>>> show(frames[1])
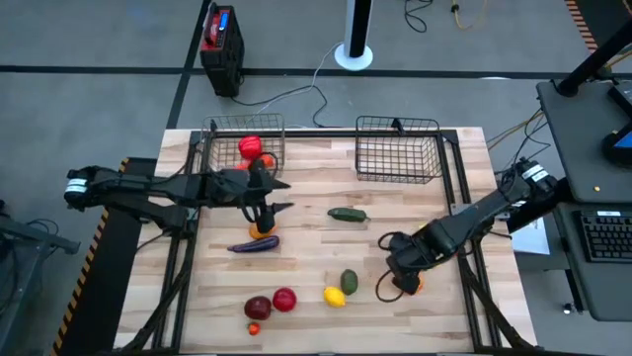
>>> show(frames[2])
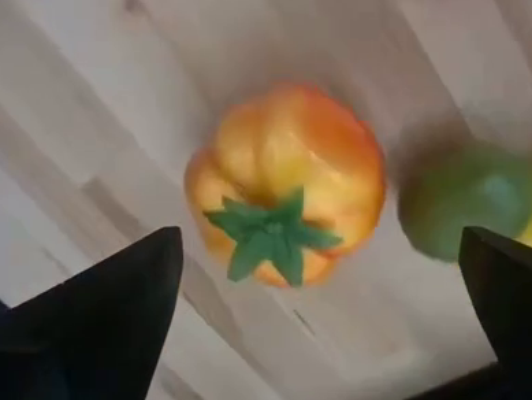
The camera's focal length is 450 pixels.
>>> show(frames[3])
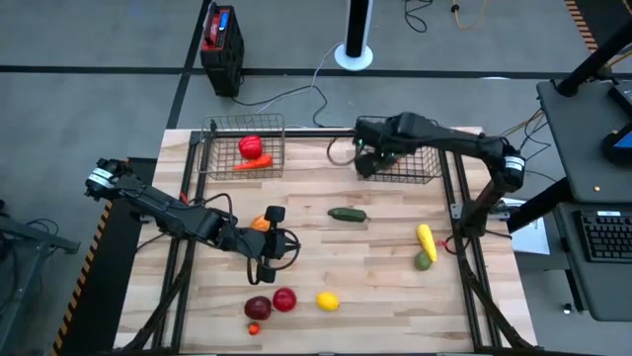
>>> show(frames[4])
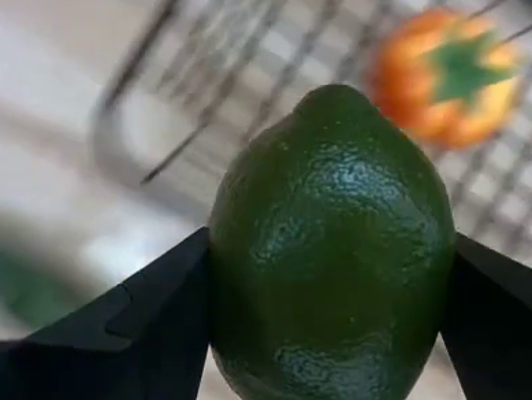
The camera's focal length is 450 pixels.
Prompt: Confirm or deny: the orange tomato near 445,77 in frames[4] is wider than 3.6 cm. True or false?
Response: true

